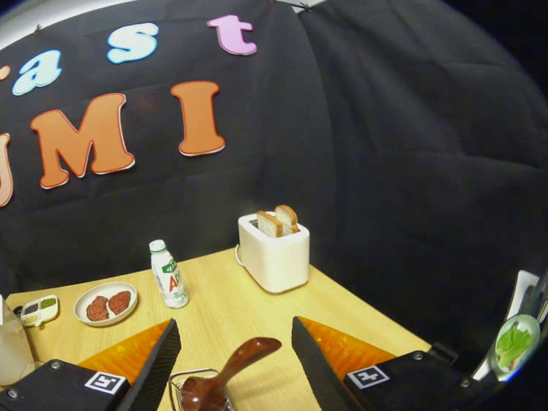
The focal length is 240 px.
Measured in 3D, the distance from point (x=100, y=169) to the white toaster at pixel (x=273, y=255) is 62.0 cm.
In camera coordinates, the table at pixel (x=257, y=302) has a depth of 49.2 cm.
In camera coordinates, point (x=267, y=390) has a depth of 25.3 cm.
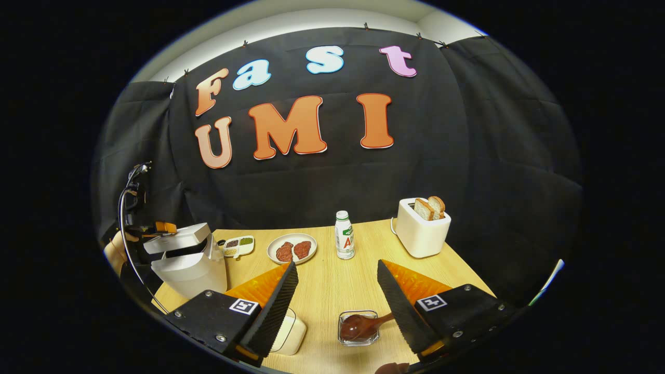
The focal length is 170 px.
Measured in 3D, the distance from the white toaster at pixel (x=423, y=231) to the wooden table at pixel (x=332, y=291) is 31.9 cm.
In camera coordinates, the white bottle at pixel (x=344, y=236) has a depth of 48.9 cm.
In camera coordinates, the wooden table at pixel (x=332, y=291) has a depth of 38.3 cm.
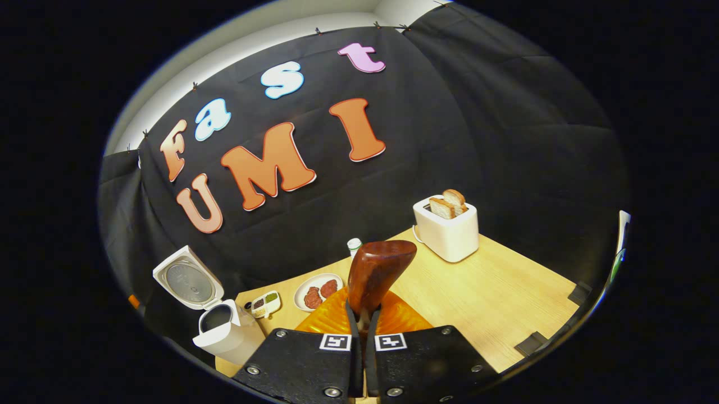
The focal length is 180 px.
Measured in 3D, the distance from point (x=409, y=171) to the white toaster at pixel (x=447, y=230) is 43.0 cm.
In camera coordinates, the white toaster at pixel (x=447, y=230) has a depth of 40.2 cm.
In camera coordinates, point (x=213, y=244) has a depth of 69.2 cm.
